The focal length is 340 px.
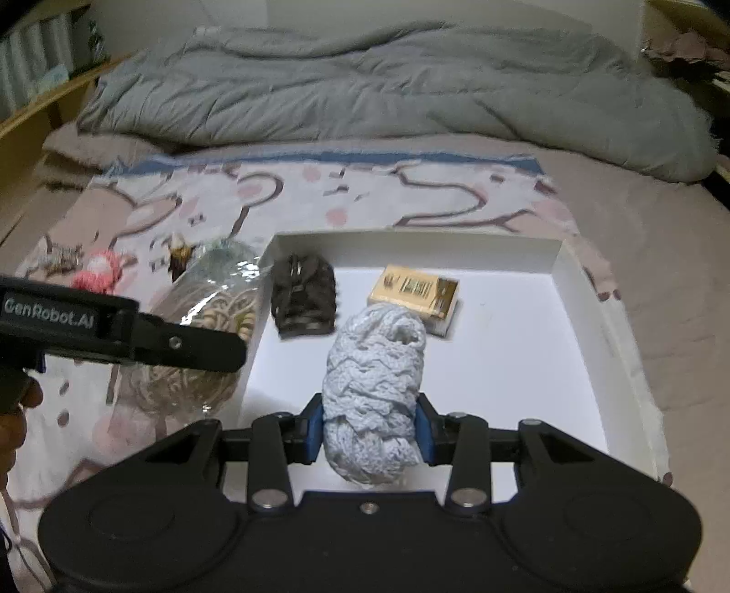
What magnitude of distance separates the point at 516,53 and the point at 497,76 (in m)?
0.223

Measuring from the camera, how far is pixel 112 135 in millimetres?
584

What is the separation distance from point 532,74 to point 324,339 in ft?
2.997

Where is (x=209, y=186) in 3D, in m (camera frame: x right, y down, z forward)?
(-0.283, -0.224, 0.507)

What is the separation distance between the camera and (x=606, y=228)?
1.455 feet

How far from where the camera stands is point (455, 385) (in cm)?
27.1

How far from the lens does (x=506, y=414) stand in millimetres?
251

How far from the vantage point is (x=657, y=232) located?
0.441 meters

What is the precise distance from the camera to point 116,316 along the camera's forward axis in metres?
0.084

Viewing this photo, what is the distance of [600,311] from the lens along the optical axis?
255 millimetres

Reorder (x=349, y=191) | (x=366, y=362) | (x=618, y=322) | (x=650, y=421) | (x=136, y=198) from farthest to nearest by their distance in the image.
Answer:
(x=136, y=198), (x=349, y=191), (x=618, y=322), (x=650, y=421), (x=366, y=362)

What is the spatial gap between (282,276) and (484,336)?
0.638 ft

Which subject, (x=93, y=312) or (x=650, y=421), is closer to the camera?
(x=93, y=312)

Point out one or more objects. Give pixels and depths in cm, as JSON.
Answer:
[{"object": "rumpled grey duvet", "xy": [402, 87], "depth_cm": 63.2}, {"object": "white box", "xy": [570, 274], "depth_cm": 30.9}]

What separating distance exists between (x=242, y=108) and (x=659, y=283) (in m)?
0.888

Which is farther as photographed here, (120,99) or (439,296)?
(120,99)

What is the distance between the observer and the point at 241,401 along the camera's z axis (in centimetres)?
26.6

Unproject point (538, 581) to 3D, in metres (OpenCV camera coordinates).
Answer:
(0.024, 0.039, 0.034)
